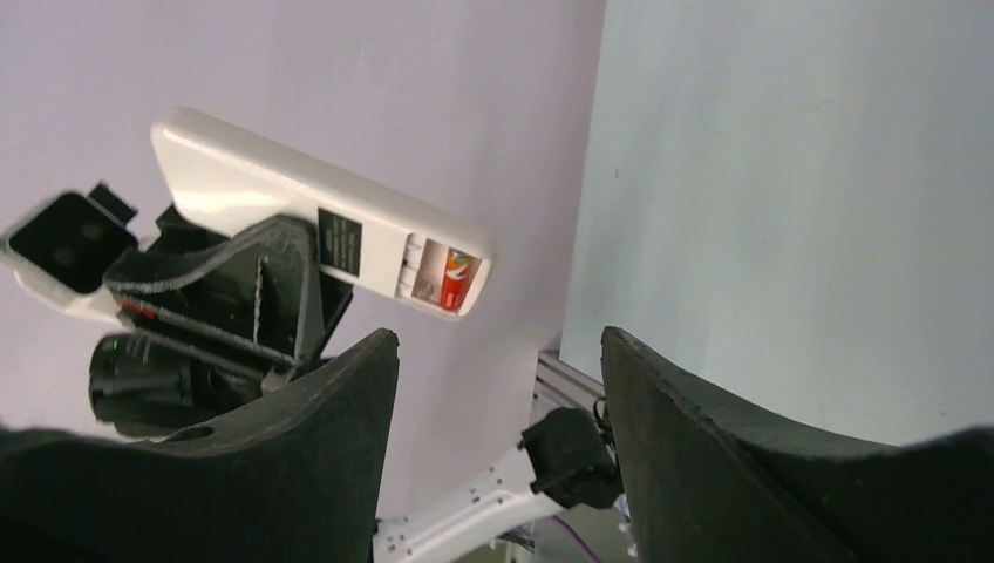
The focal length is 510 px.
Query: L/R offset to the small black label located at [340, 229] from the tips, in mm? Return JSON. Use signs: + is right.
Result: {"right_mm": -60}
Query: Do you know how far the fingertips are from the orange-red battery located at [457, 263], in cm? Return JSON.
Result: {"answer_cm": 4.9}
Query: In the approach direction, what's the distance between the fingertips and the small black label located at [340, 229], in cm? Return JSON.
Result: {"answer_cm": 5.4}
